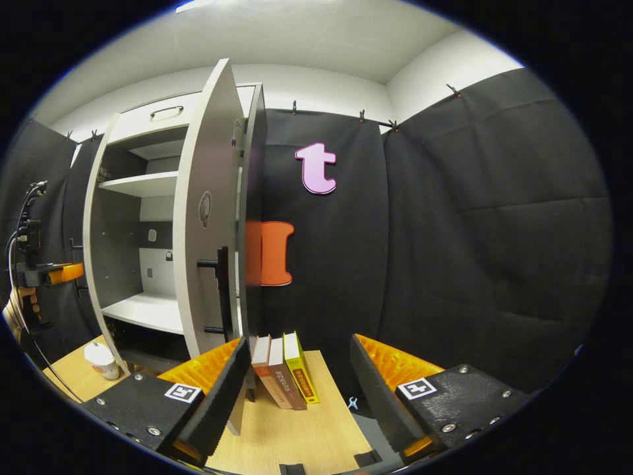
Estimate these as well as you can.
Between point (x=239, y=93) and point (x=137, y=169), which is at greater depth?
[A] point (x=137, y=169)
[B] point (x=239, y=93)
A
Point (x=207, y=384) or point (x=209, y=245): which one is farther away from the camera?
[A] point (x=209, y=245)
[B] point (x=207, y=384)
A
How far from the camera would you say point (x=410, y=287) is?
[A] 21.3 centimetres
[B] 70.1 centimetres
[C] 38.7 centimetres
C
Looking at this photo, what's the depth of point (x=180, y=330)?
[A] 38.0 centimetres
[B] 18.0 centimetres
B
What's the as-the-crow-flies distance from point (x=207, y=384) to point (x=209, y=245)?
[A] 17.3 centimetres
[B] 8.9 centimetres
B
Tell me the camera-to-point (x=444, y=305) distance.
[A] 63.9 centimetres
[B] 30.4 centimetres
B
